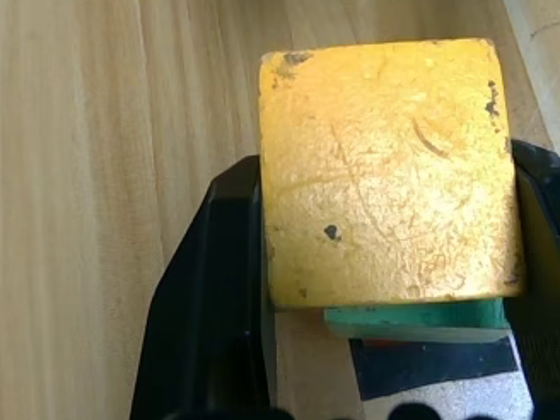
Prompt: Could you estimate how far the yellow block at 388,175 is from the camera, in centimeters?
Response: 10.5 centimeters

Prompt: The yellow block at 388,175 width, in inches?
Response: 1.6 inches

